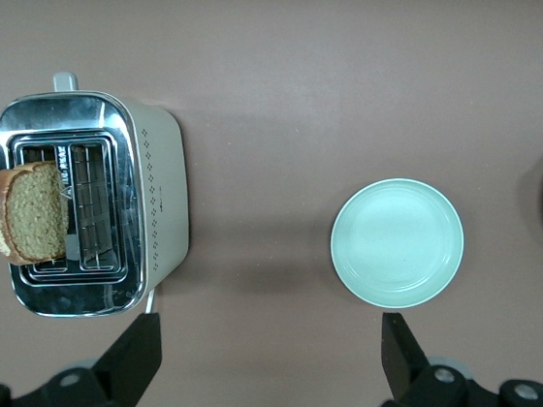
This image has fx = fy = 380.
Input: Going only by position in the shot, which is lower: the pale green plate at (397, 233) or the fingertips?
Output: the fingertips
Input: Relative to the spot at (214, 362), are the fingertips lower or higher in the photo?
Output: higher
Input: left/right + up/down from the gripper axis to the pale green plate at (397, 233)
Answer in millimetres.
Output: 165 millimetres right, then 58 millimetres down
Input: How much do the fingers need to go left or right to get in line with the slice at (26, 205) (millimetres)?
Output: 266 millimetres left
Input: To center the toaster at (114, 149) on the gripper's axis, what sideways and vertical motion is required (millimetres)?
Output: 184 millimetres left, then 72 millimetres up
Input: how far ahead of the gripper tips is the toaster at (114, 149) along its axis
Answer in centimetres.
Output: approx. 24.2 centimetres
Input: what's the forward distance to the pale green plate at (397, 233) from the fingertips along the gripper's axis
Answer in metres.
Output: approx. 0.412 metres
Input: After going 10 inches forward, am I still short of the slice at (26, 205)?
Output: no
